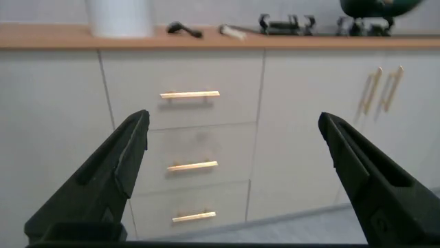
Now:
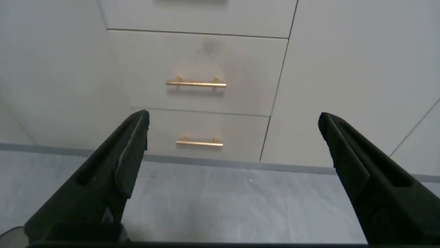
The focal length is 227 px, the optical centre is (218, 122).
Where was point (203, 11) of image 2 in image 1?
[198, 113]
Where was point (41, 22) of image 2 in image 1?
[58, 137]
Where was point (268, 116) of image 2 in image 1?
[248, 180]
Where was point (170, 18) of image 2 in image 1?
[173, 121]
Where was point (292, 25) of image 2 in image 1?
[259, 115]
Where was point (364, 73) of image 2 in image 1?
[308, 137]
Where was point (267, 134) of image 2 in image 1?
[249, 195]
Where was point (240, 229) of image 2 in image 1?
out of view
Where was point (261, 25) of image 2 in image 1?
[239, 117]
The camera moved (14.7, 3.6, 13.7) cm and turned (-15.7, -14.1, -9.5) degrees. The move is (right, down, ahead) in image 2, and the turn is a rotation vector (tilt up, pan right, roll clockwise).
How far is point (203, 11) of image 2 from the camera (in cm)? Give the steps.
In image 1: (198, 113)
Lens distortion: small
Without the rotation = (198, 113) rotated by (15.7, 14.1, 9.5) degrees = (262, 49)
Shift in x = 262 - 203 = 59 px
Pixels from centre = 262 - 218 = 44 px
Depth = (focal length * move right - pixels from centre * move ahead) / shift = (227 * 14.7 - 44 * 13.7) / 59 = (3336.9 - 602.8) / 59 = 2734.1 / 59 = 46.3 cm
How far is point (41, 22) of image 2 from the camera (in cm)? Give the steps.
In image 1: (58, 137)
Lens distortion: small
Without the rotation = (58, 137) rotated by (15.7, 14.1, 9.5) degrees = (132, 56)
Shift in x = 132 - 41 = 91 px
Pixels from centre = 132 - 218 = -86 px
Depth = (focal length * move right - pixels from centre * move ahead) / shift = (227 * 14.7 - (-86) * 13.7) / 91 = (3336.9 - (-1178.2)) / 91 = 4515.1 / 91 = 49.6 cm
